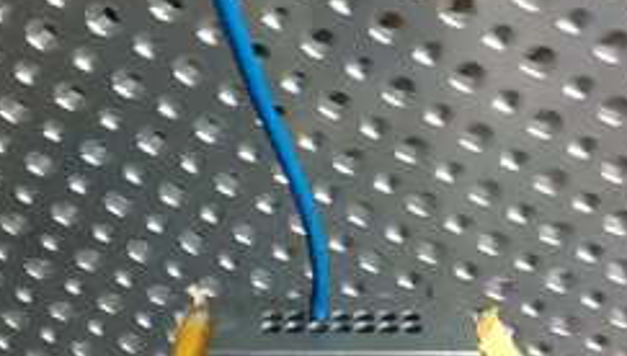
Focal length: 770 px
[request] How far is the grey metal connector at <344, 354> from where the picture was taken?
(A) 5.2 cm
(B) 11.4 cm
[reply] (B) 11.4 cm
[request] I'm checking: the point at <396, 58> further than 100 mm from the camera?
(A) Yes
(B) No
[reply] (A) Yes
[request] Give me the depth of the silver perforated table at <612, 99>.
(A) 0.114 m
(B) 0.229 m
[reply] (B) 0.229 m
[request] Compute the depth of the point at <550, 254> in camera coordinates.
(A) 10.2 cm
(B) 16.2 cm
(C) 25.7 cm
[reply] (C) 25.7 cm
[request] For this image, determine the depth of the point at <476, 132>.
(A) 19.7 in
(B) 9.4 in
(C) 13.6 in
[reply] (B) 9.4 in
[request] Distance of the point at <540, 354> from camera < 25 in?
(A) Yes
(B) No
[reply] (A) Yes
